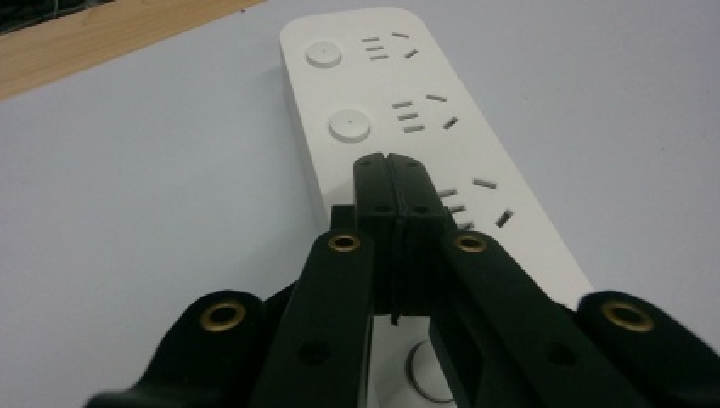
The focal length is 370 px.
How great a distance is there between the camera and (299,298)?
0.061 meters

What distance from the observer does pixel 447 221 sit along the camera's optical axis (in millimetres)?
84

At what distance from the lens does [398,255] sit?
0.271 feet

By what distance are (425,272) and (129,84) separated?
189 mm

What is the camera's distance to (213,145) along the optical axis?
17.0 centimetres

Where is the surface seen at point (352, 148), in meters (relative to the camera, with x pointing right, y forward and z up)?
(-0.002, 0.129, 0.019)

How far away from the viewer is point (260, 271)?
136 millimetres

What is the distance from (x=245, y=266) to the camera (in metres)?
0.137

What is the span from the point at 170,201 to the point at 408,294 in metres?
0.114

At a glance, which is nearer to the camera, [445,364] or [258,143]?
[445,364]

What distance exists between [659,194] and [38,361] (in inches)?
9.72

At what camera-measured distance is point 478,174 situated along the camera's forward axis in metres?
0.125

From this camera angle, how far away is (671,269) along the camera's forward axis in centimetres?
14.2

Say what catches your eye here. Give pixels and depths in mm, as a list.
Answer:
- round button [350,126]: 132 mm
- strip [374,94]: 144 mm

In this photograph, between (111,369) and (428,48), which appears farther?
(428,48)

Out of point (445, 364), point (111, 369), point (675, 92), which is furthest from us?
point (675, 92)

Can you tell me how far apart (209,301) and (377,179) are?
5.2 cm

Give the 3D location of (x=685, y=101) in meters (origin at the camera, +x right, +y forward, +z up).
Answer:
(0.178, 0.198, 0.055)
